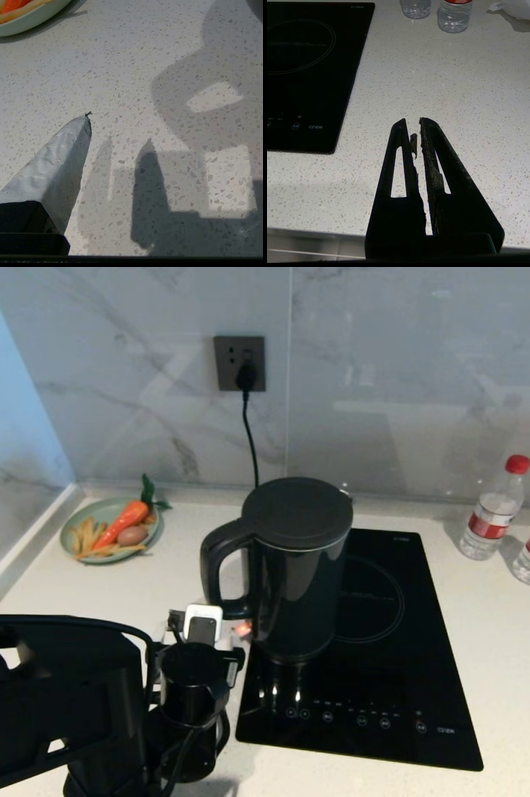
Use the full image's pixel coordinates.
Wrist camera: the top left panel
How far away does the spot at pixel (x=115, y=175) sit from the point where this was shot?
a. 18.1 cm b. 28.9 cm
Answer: a.
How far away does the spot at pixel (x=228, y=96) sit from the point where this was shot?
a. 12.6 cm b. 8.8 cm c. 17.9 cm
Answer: c.
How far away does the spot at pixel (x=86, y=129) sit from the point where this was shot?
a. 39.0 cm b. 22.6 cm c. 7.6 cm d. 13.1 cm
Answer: d.
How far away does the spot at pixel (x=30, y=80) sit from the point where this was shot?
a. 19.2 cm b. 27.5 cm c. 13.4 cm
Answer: b.
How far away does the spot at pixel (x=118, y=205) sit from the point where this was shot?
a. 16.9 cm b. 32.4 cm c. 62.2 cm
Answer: a.
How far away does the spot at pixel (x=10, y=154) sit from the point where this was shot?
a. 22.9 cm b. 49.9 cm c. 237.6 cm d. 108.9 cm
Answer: a.
